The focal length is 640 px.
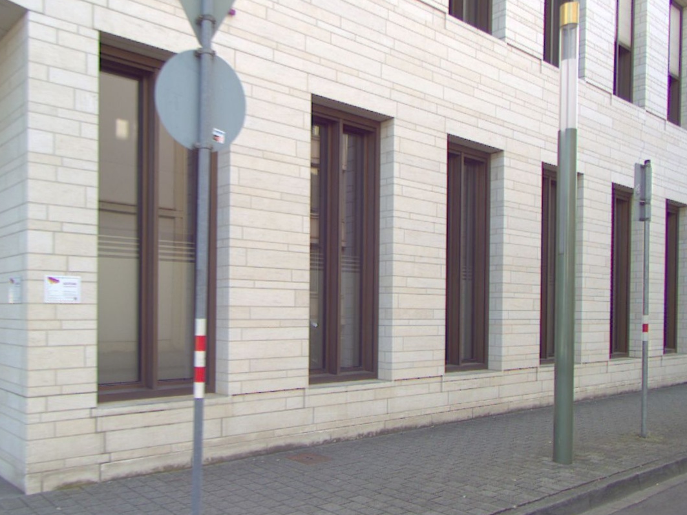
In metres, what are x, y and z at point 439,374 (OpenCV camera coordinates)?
(1.23, 1.48, 8.46)

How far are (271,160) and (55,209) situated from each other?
7.59 feet

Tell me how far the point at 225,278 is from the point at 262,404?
1.29 meters

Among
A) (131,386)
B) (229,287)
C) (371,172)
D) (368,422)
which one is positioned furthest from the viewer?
(371,172)

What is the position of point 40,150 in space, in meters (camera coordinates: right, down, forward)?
(-2.36, -0.81, 4.76)

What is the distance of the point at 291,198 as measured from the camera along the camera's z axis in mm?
6668

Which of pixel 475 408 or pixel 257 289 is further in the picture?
pixel 475 408

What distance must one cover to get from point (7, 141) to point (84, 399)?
2.10m

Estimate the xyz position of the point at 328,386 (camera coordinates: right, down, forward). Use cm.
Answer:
(-17, 136, 697)

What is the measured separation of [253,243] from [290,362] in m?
1.26

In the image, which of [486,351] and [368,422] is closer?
[368,422]

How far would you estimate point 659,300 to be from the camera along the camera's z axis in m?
14.8

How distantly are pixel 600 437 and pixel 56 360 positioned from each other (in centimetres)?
624

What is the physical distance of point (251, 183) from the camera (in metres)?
6.27

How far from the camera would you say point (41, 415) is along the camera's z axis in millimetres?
4641

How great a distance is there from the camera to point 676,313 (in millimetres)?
14743

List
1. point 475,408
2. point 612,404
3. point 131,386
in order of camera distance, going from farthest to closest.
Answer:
point 612,404 → point 475,408 → point 131,386

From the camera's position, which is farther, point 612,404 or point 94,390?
point 612,404

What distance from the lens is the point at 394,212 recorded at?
7887 millimetres

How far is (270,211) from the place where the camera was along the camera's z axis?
21.2 feet

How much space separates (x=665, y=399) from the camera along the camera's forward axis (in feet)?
36.9

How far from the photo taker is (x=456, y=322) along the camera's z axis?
9311 mm

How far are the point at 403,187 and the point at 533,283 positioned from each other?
3263mm
